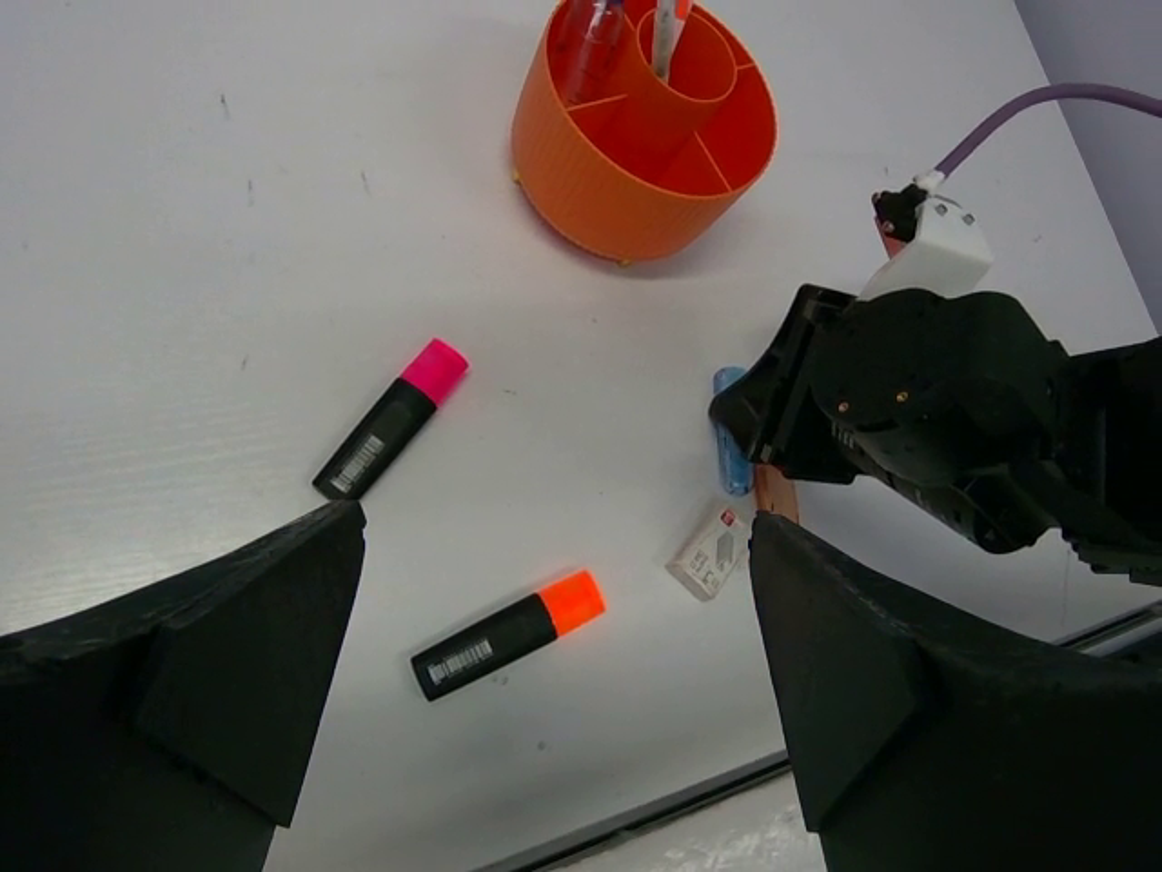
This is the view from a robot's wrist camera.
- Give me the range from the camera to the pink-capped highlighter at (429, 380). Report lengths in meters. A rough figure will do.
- The pink-capped highlighter at (429, 380) sits about 0.38 m away.
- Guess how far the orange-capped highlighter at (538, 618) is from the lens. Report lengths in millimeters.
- Depth: 370 mm.
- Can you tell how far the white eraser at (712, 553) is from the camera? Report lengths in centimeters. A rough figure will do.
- About 42 cm.
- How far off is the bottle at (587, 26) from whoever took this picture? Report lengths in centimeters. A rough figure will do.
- Approximately 40 cm.
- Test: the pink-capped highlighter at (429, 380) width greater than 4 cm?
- no
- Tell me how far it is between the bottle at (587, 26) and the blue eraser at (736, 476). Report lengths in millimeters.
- 275 mm
